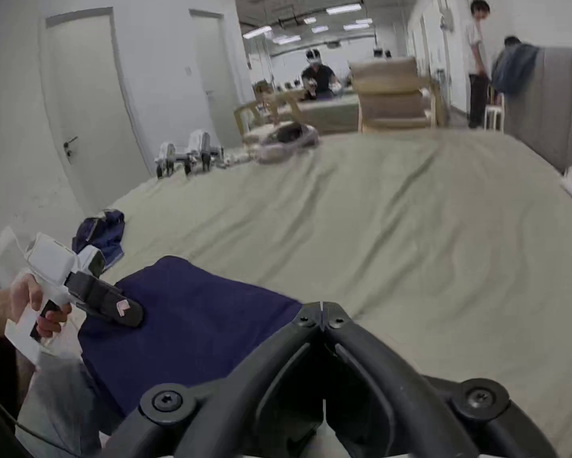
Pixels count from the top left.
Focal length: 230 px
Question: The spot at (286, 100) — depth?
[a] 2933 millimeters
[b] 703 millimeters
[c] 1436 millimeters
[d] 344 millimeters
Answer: c

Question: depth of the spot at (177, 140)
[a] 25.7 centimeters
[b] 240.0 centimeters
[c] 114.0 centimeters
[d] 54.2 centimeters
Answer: b

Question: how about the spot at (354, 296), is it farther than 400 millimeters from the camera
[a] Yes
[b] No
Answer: b

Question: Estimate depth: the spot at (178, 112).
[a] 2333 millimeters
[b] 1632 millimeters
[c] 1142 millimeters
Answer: a

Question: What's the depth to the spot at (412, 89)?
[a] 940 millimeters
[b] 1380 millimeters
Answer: a

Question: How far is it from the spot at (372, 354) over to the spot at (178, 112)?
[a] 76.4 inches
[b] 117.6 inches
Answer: b

